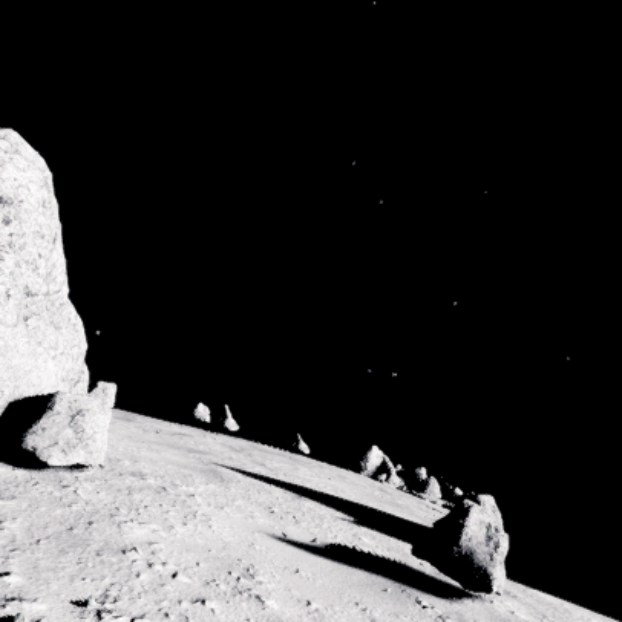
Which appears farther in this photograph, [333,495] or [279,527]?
[333,495]

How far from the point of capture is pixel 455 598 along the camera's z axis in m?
3.31

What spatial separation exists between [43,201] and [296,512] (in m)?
3.52

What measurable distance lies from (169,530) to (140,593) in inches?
38.1

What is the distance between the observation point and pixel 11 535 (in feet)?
6.63

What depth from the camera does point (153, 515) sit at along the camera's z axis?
3004 millimetres

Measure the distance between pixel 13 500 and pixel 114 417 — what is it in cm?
656

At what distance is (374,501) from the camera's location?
8190mm

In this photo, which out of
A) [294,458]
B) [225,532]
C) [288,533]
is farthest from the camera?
[294,458]

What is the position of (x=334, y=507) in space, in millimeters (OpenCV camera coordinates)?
(283, 2422, 5674)

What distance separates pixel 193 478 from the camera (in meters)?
4.72

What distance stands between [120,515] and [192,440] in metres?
6.11

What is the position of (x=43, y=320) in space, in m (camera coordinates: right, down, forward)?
(-2.16, 0.11, 3.91)

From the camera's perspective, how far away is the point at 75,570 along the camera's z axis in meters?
1.87

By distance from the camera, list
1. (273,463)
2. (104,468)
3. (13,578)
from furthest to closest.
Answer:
(273,463), (104,468), (13,578)

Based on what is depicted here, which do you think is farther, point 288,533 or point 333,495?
point 333,495

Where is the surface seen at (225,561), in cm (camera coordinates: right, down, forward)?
(-48, 141, 255)

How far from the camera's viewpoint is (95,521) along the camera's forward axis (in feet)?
8.34

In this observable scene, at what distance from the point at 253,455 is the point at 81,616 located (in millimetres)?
8090

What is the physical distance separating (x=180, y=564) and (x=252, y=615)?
0.52 m

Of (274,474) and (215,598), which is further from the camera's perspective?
(274,474)

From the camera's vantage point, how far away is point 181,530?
9.37 feet

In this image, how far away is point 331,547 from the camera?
364 centimetres
